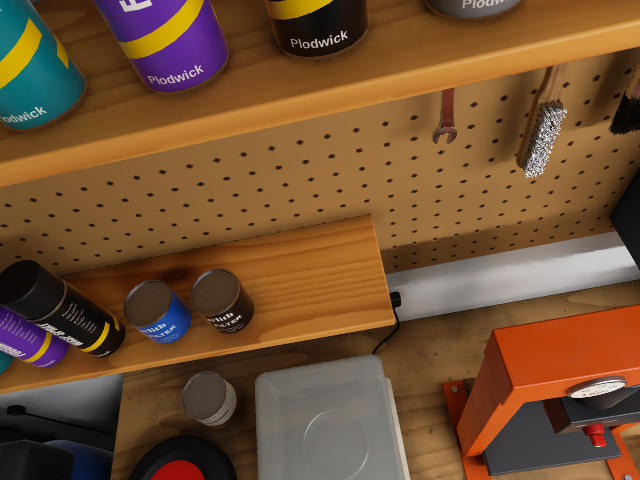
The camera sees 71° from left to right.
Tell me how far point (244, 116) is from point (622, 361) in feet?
1.525

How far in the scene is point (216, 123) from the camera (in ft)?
0.935

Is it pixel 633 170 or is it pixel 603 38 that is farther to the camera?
pixel 633 170

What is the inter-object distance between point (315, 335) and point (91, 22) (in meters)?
0.457

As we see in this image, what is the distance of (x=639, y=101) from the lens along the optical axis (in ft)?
1.737

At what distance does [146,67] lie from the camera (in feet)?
0.929

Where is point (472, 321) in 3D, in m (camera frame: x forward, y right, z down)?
(1.117, 0.381, 0.203)

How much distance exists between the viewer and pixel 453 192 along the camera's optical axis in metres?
0.718

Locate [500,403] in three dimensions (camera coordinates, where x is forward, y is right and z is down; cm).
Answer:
(55.4, 22.4, 20.3)

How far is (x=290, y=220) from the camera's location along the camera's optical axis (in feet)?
2.395

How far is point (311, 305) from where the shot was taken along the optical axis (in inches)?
26.25

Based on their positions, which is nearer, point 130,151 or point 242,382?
point 130,151

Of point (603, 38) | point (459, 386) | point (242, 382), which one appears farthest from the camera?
point (242, 382)

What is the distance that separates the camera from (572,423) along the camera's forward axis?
2.047ft

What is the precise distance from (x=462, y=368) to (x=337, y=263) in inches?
21.55

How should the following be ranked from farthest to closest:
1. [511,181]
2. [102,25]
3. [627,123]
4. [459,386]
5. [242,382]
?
[242,382] > [459,386] > [511,181] > [627,123] > [102,25]

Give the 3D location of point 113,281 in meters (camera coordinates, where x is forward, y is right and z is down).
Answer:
(0.757, -0.349, 0.070)

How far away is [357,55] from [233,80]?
0.083 meters

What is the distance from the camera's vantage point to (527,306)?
1113mm

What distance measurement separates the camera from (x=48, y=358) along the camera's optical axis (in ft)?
2.199

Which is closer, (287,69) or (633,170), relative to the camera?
(287,69)

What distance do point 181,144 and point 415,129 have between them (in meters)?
0.380

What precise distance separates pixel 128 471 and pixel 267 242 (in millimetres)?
739
